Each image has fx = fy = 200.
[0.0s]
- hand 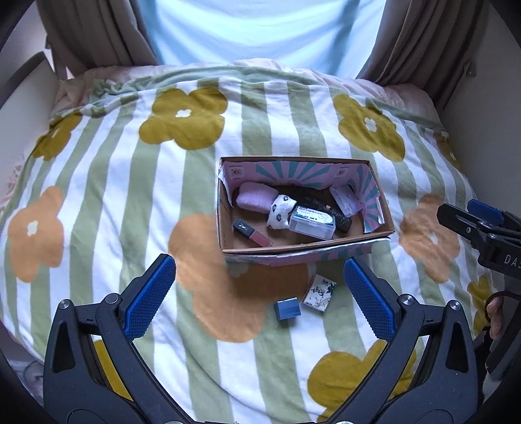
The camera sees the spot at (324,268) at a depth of 15.0 inches.
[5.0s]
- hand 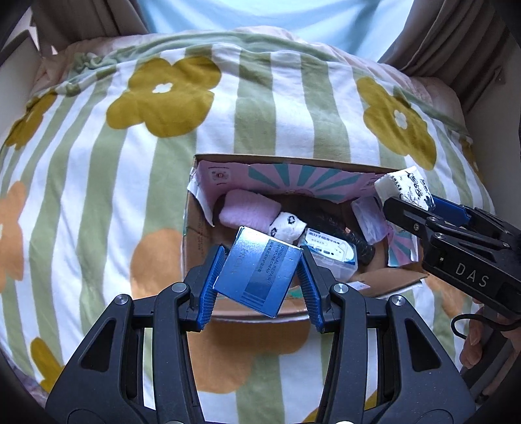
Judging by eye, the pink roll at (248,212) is 10.0 inches from the camera.
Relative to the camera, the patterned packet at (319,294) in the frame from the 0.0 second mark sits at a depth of 13.8 inches.
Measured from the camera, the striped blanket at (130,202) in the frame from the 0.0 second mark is 16.6 inches away.
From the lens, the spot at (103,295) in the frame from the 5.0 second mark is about 9.5 inches away.
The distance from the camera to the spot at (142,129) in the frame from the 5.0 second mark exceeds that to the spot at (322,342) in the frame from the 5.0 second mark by 2.5 inches.
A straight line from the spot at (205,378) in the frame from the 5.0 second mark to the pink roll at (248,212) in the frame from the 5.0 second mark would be 10.4 inches long.
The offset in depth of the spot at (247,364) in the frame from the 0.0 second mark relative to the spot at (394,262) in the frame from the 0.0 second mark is -4.2 inches.
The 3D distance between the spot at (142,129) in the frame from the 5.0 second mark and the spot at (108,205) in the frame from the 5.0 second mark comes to 6.1 inches.
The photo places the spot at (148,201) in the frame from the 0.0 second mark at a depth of 16.8 inches.
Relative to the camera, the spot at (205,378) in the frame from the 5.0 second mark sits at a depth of 8.6 inches.
